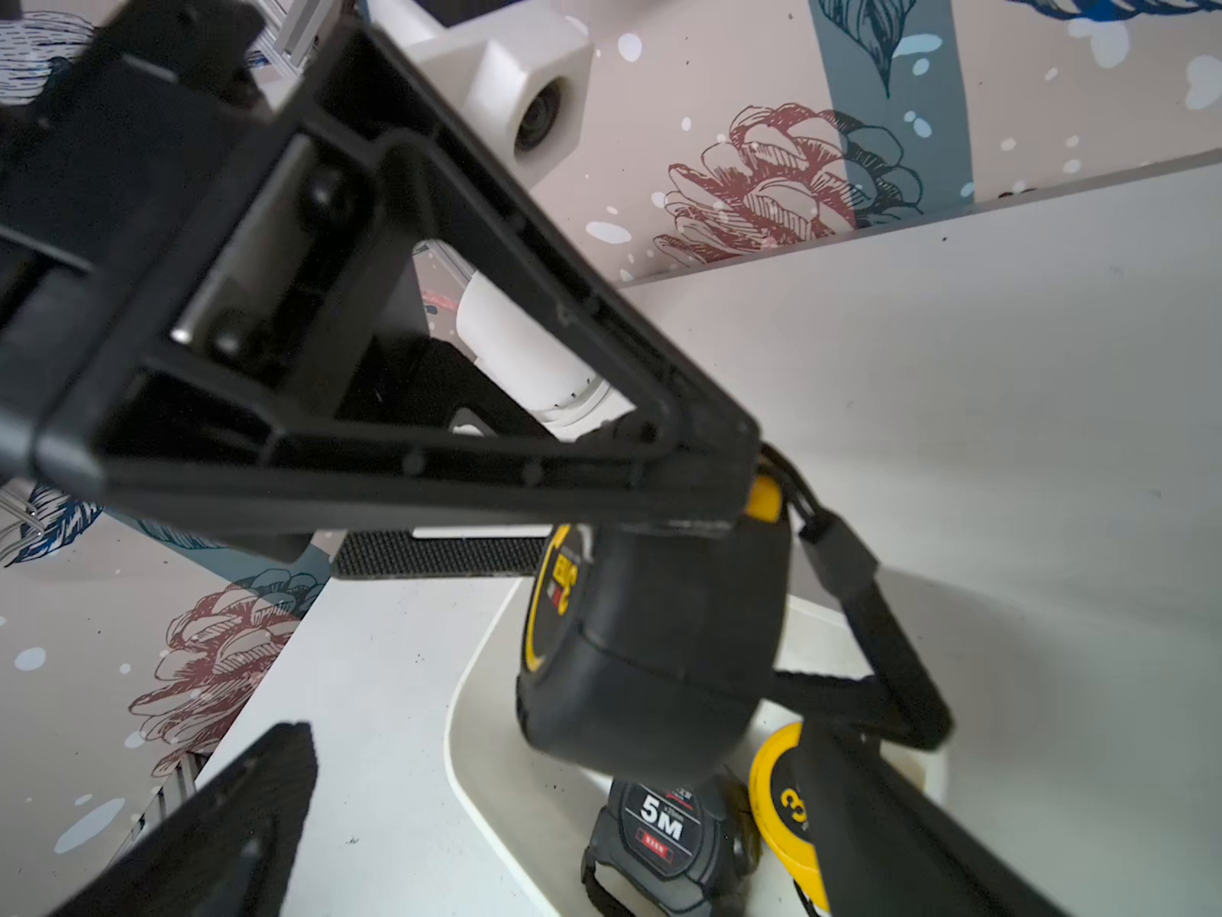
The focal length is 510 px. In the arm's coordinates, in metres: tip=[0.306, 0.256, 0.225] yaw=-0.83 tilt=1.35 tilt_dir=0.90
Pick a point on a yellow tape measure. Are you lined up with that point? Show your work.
Yellow tape measure: pixel (781, 816)
Going straight down, the gripper lands at: (555, 746)
Offset right in the image ≈ -0.006 m (as if seen from straight overhead; perspective puts the point's pixel right of the landing spot)
Offset up in the image ≈ 0.032 m (as if seen from straight overhead; perspective puts the point's pixel below the landing spot)
Image right, in the arm's axes = (cos(yaw), sin(yaw)) = (cos(-0.83), sin(-0.83)) = (0.675, -0.738)
Image up, in the arm's axes = (-sin(yaw), cos(yaw)) = (0.738, 0.675)
Move = offset right × image right + offset up × image up = -0.006 × (0.675, -0.738) + 0.032 × (0.738, 0.675) = (0.020, 0.026) m
New position = tip + move = (0.306, 0.256) + (0.020, 0.026) = (0.326, 0.282) m
Length of the move = √(0.020² + 0.026²) = 0.033 m
Lined up (within 0.02 m)? 0.033 ≥ 0.02, so no
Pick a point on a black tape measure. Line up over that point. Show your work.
Black tape measure: pixel (680, 838)
Going straight down, the gripper lands at: (555, 746)
Offset right in the image ≈ -0.050 m (as if seen from straight overhead; perspective puts the point's pixel right of the landing spot)
Offset up in the image ≈ 0.027 m (as if seen from straight overhead; perspective puts the point's pixel below the landing spot)
Image right, in the arm's axes = (cos(yaw), sin(yaw)) = (cos(-0.83), sin(-0.83)) = (0.675, -0.738)
Image up, in the arm's axes = (-sin(yaw), cos(yaw)) = (0.738, 0.675)
Move = offset right × image right + offset up × image up = -0.050 × (0.675, -0.738) + 0.027 × (0.738, 0.675) = (-0.014, 0.055) m
New position = tip + move = (0.306, 0.256) + (-0.014, 0.055) = (0.292, 0.311) m
Length of the move = √((-0.014)² + 0.055²) = 0.057 m
Lined up to begin with (within 0.02 m)? 0.057 ≥ 0.02, so no
